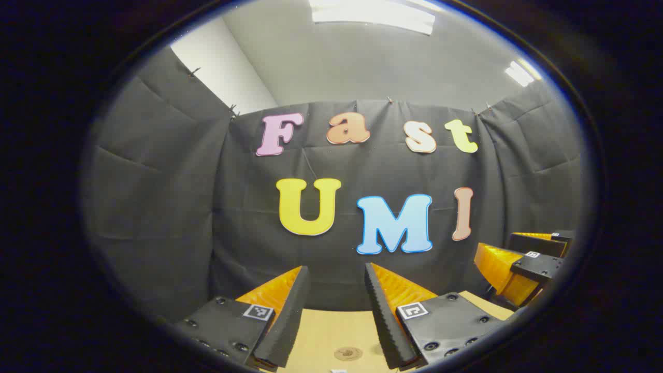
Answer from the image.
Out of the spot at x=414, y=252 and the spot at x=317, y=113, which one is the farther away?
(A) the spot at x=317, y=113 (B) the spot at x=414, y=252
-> (A)
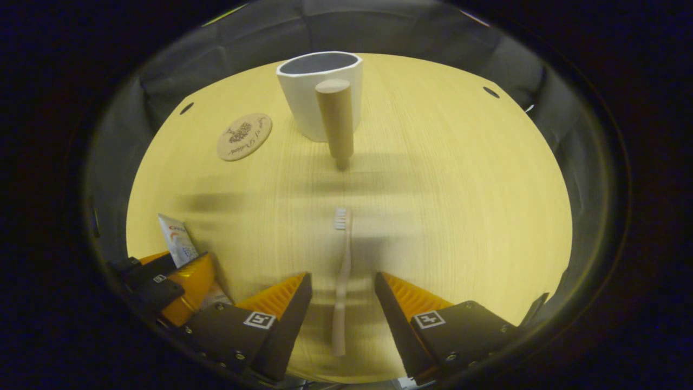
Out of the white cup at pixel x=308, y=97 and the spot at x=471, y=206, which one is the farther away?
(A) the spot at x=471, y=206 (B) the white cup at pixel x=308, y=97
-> (A)
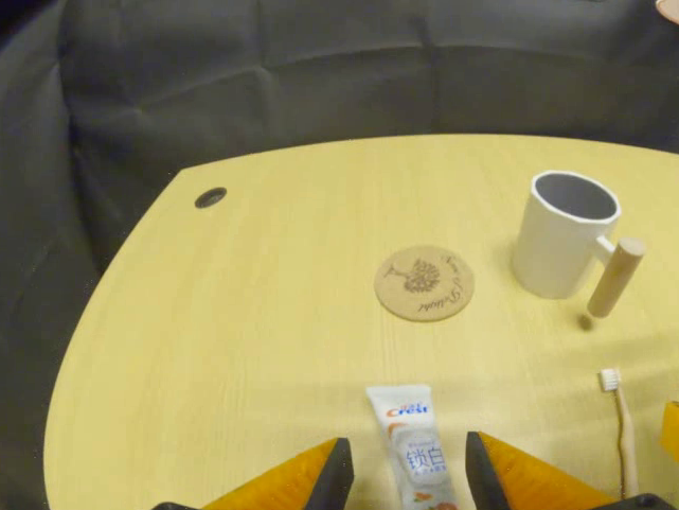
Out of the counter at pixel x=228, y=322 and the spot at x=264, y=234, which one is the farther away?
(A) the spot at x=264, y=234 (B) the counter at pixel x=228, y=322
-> (A)
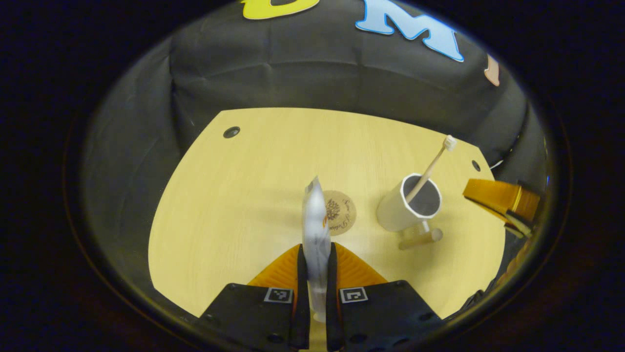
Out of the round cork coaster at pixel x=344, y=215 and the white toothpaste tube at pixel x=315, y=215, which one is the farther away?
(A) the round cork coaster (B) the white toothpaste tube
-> (A)
